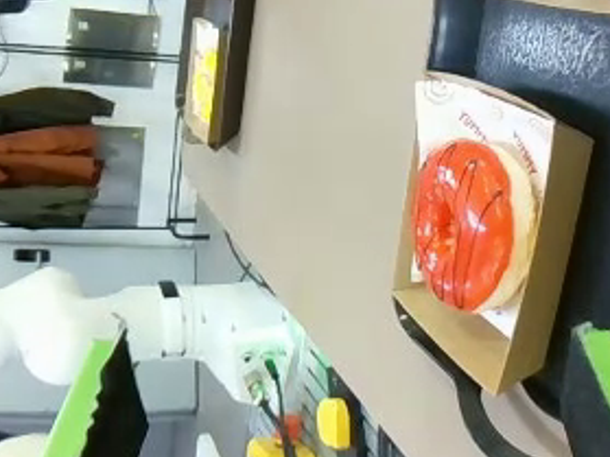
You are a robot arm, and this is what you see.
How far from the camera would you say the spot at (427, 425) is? By my estimate, the spot at (427, 425) is 53.1 cm from the camera.
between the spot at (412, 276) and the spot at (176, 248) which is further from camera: Of the spot at (412, 276) and the spot at (176, 248), the one farther from the camera is the spot at (176, 248).
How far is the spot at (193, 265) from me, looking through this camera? Seen from the camera, the spot at (193, 265) lies at a depth of 470.2 cm.
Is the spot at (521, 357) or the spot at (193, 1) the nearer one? Between the spot at (521, 357) and the spot at (193, 1), the lens is nearest to the spot at (521, 357).
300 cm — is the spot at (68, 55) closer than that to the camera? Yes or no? no
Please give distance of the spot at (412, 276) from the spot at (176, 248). The straight-line distance between the spot at (412, 276) and the spot at (176, 248) is 423.7 cm.
